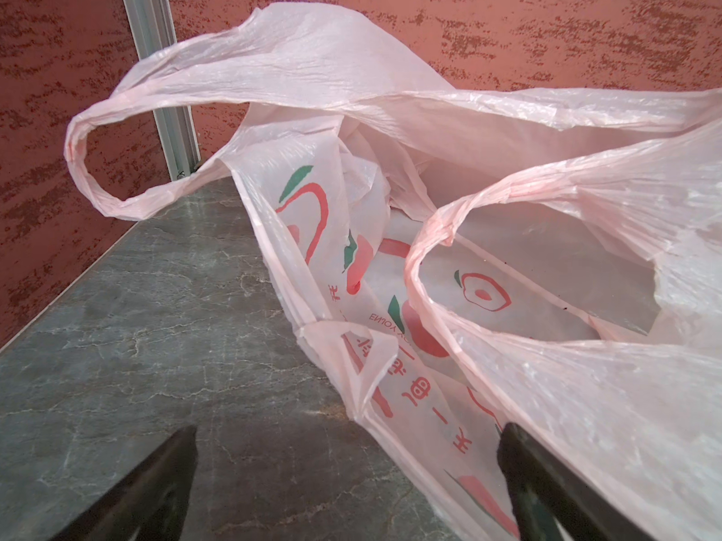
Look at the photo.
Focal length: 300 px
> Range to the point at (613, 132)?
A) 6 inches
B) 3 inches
A
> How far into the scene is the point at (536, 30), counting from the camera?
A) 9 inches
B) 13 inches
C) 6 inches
B
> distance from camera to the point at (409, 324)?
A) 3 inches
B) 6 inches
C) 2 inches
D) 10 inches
D
